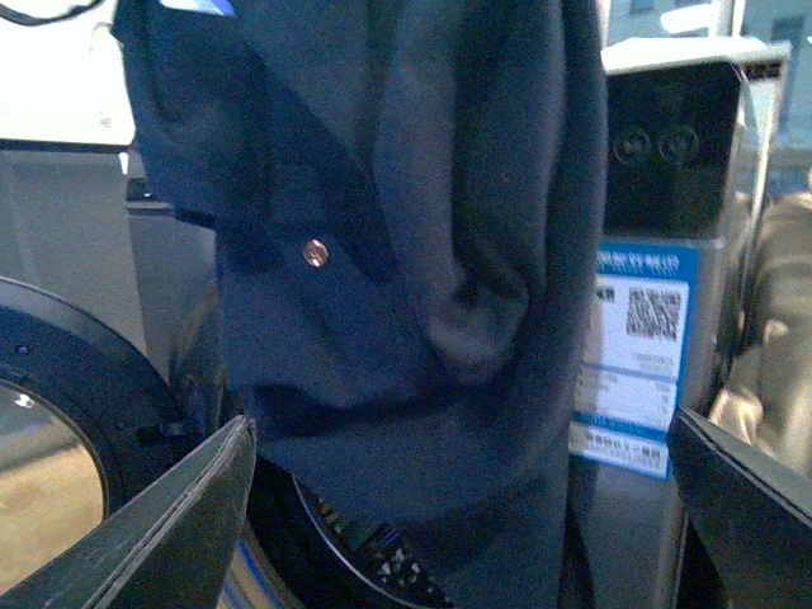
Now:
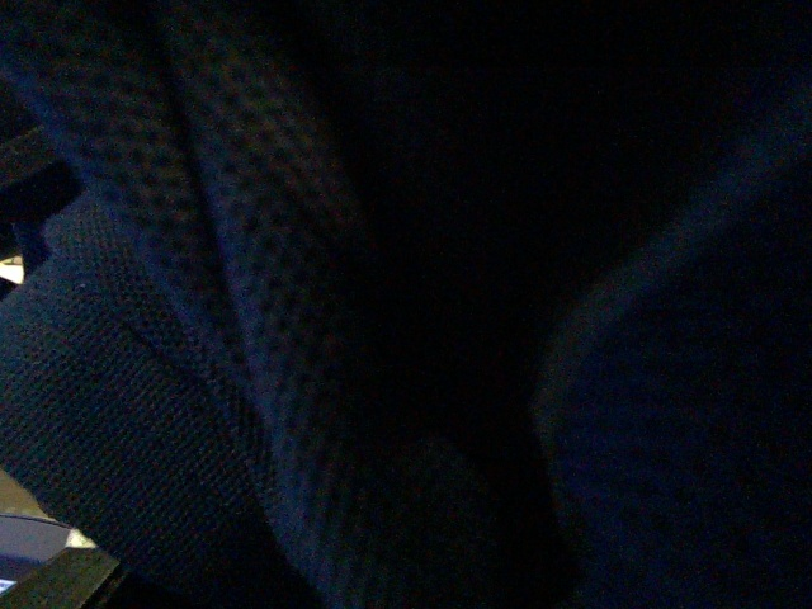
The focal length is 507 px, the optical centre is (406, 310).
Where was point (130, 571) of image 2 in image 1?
on the gripper
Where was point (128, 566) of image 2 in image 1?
on the gripper
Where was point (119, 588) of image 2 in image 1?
on the gripper
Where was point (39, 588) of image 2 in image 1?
on the gripper
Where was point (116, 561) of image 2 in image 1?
on the gripper
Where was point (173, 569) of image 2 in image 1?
on the gripper
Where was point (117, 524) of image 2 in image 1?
on the gripper
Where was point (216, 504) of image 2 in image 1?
on the gripper
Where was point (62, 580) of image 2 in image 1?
on the gripper
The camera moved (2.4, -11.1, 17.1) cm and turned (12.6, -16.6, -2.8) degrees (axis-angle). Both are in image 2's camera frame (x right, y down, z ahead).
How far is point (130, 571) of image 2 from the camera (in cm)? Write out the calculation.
Match in image 1: it moves with the camera, so can't triangulate
Estimated depth ~ 6.3 cm
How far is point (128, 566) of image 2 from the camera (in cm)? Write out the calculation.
Match in image 1: it moves with the camera, so can't triangulate
Estimated depth ~ 6.2 cm
